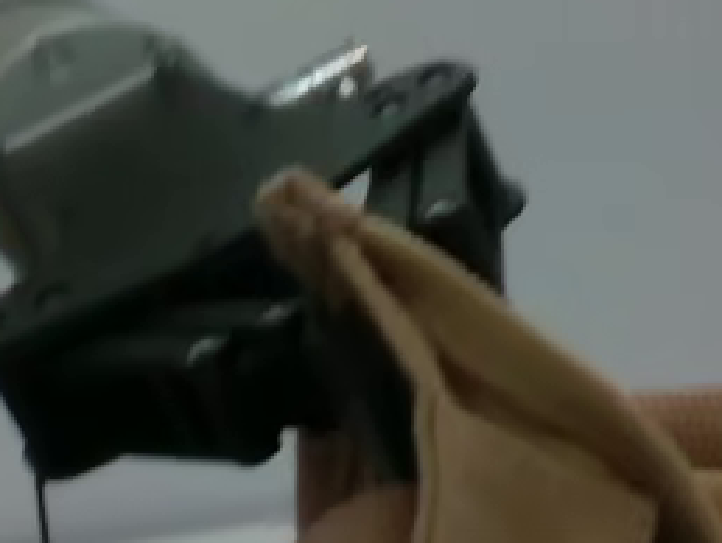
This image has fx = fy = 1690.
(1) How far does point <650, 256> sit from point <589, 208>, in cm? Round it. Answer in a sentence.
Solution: In the real scene, point <589, 208> and point <650, 256> are separated by 5 cm, point to point.
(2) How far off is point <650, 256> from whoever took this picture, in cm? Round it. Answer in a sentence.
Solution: Relative to the camera, point <650, 256> sits at a depth of 93 cm.
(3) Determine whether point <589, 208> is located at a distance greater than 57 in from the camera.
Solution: No
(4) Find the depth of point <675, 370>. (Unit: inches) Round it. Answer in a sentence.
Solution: From the lens, point <675, 370> is about 37 in away.
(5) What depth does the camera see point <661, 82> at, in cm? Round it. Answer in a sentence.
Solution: Point <661, 82> has a depth from the camera of 91 cm.
